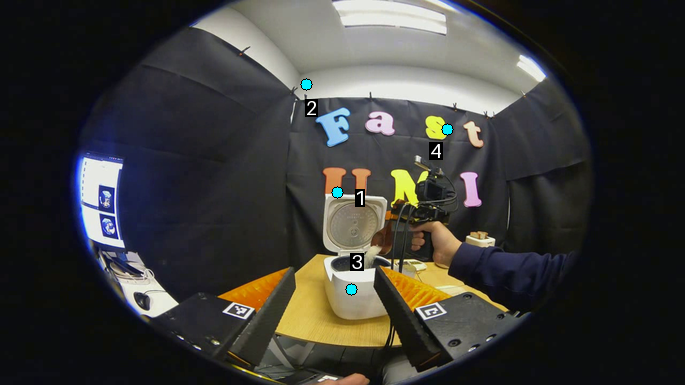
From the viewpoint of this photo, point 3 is 30.8 centimeters away.
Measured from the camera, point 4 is 102.9 centimeters away.
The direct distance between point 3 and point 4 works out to 133.8 centimeters.
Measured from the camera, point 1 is 107.1 centimeters away.
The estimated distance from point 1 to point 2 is 163.4 centimeters.
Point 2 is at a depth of 161.2 centimeters.
